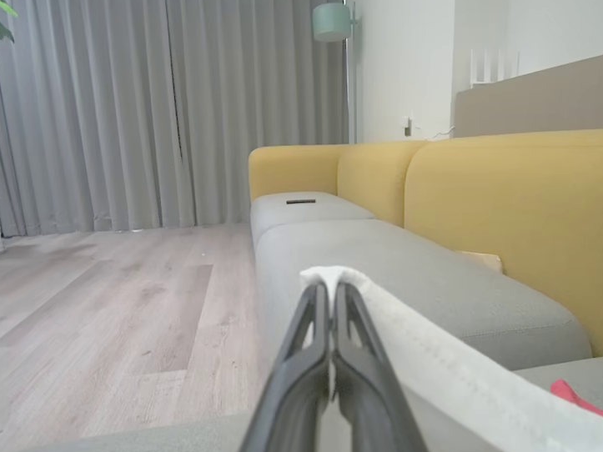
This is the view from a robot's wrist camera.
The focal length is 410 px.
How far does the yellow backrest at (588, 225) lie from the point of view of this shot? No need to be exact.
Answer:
Depth: 76 cm.
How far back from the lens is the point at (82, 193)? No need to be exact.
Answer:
I'd say 366 cm.
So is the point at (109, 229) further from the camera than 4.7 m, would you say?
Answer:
no
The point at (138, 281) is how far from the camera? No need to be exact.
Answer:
The point at (138, 281) sits about 218 cm away.
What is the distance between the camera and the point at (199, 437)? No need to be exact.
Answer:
It's 41 cm away.
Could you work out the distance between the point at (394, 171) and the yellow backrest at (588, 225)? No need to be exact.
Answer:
My estimate is 110 cm.
